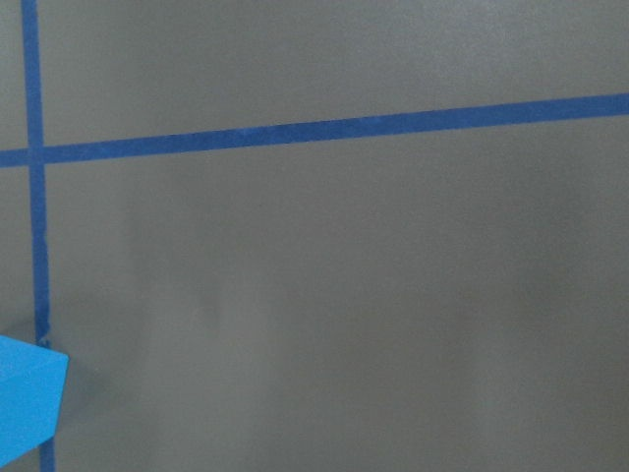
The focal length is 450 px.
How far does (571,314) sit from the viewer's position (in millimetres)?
214

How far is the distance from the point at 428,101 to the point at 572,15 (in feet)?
0.25

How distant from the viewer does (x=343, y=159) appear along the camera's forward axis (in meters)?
0.23

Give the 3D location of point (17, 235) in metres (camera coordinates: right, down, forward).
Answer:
(-0.172, 0.001, 0.261)

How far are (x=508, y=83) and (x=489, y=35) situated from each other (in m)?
0.03

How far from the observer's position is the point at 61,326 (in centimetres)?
25.7

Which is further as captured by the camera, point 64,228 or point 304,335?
point 64,228

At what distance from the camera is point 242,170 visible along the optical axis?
0.784 ft

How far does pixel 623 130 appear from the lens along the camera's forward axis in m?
0.21

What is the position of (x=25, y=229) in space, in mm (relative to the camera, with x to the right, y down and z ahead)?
(-166, -3, 260)

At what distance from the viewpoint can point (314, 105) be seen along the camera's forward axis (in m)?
0.23

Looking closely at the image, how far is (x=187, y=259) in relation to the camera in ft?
0.80

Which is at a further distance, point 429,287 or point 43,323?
point 43,323

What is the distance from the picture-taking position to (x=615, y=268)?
211 millimetres

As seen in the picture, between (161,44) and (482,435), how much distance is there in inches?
10.28

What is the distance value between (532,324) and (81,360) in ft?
0.79

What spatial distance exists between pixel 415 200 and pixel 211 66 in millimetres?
128

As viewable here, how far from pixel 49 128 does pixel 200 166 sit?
0.308ft

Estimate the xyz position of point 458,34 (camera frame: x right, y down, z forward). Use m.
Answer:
(0.070, -0.097, 0.221)

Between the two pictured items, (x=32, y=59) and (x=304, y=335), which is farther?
(x=32, y=59)

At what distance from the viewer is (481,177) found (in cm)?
22.0
